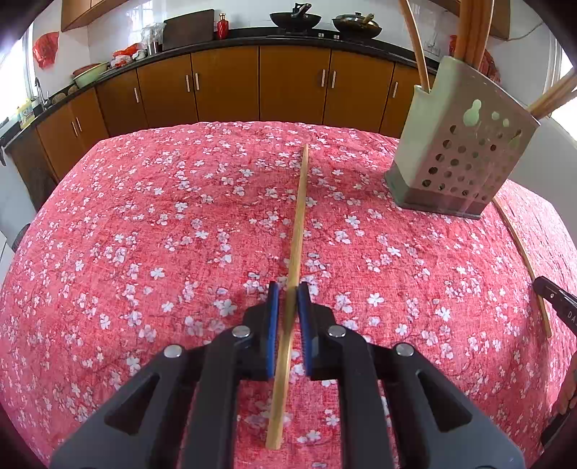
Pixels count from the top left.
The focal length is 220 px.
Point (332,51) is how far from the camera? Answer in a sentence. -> It's 85.2 cm away.
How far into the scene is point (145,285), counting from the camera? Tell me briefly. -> About 12.5 cm from the camera.
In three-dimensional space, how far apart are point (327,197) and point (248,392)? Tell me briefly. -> Roughly 15.8 cm in a straight line.
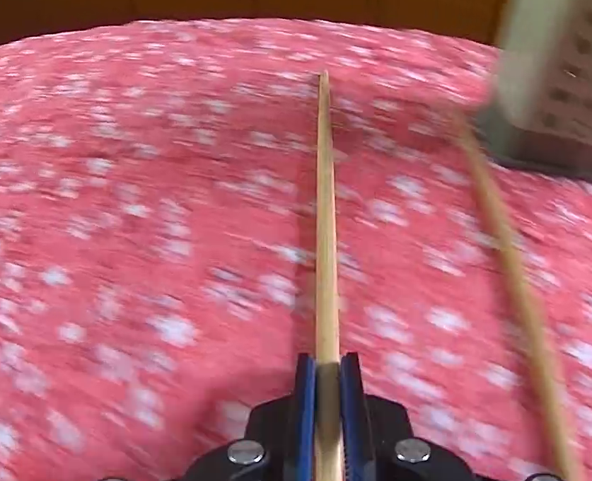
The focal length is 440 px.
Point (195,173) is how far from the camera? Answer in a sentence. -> It's 18.7 cm away.
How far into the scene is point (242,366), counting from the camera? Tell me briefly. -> About 13.0 cm from the camera.
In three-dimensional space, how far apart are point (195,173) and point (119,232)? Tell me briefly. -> Roughly 4.3 cm in a straight line.
